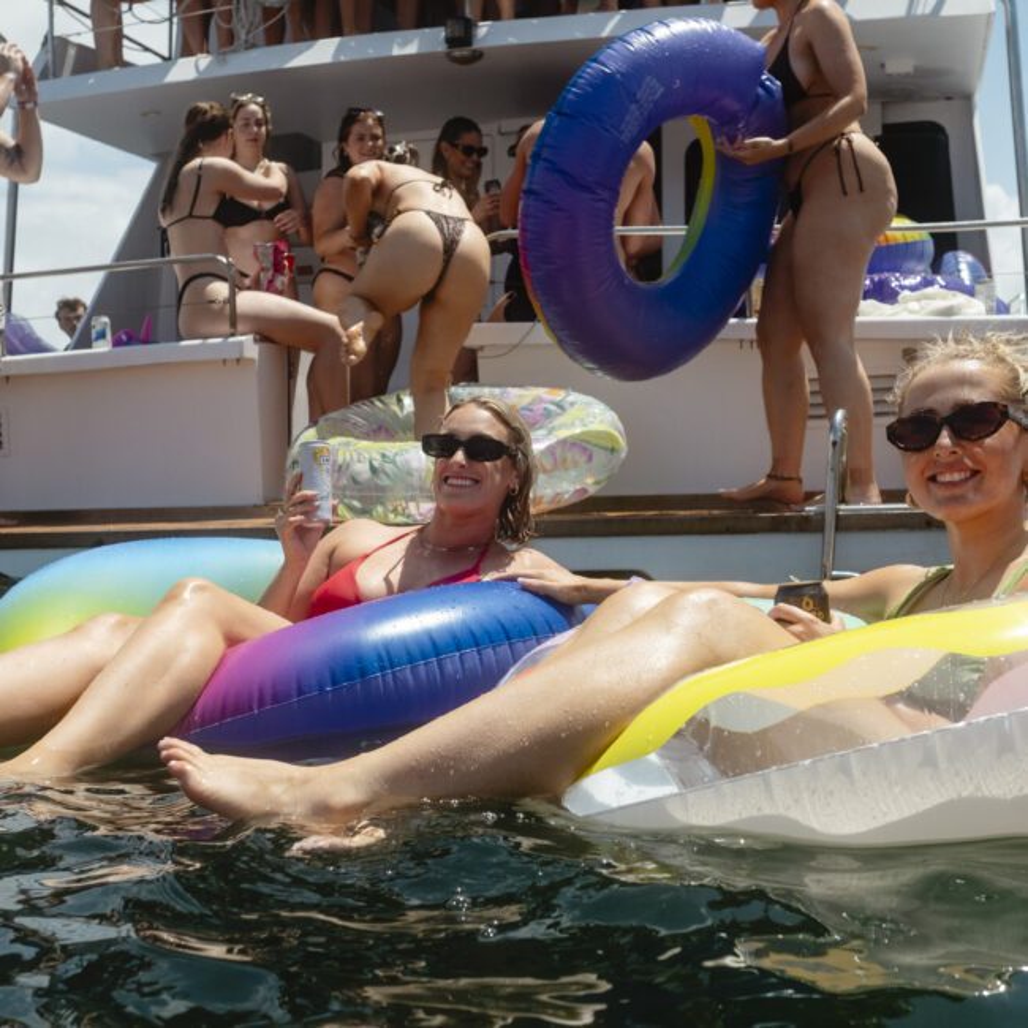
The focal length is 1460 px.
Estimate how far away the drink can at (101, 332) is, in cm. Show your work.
Opposite edges: (101, 315), (101, 349)
Real size ≈ 16.6 cm
Size in the image = 349 - 315 = 34 px
Depth = focal length · real size / size in the image = 1460 · 16.6 / 34 = 712.8 cm
